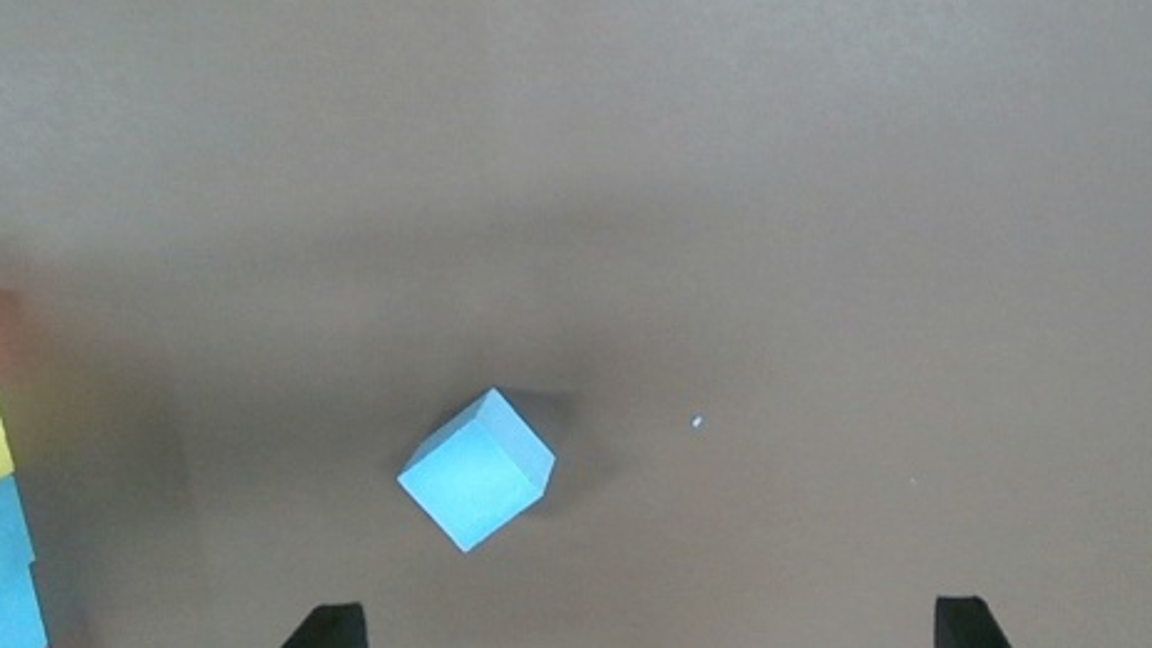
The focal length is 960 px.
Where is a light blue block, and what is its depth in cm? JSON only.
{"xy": [480, 472], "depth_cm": 55.2}
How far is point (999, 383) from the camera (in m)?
0.613
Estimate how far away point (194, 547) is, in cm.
61.6
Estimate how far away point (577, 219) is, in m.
0.586
